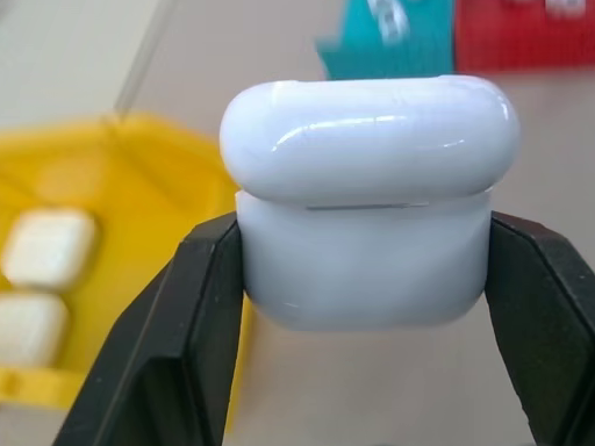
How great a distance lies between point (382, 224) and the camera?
0.082m

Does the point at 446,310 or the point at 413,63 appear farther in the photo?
the point at 413,63

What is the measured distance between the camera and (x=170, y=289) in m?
0.071

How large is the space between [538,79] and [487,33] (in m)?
0.033

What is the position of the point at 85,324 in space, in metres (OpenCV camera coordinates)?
(-0.104, 0.050, 0.233)

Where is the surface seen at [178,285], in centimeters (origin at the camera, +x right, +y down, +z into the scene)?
(-1.8, 0.9, 7.2)

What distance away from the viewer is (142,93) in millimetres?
295

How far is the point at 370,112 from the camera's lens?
74mm

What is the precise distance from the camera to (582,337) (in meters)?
0.061

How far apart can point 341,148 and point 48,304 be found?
0.210 meters

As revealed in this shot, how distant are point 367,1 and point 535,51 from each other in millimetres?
98

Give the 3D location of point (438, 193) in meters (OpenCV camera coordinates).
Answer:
(0.024, -0.005, 0.077)

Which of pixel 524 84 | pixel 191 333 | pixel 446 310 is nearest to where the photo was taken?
pixel 191 333

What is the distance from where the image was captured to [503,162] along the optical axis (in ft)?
0.245

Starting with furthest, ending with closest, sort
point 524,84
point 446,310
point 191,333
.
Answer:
point 524,84 > point 446,310 > point 191,333

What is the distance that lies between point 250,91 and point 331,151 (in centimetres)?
2.0

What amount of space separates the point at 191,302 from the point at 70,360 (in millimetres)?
195

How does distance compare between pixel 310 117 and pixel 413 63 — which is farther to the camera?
pixel 413 63

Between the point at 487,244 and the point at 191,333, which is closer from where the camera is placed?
the point at 191,333

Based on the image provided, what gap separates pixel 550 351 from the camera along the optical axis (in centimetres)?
6.8

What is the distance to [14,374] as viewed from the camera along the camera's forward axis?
15.6 cm

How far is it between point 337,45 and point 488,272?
18.1 centimetres

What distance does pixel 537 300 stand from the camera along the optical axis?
72 mm
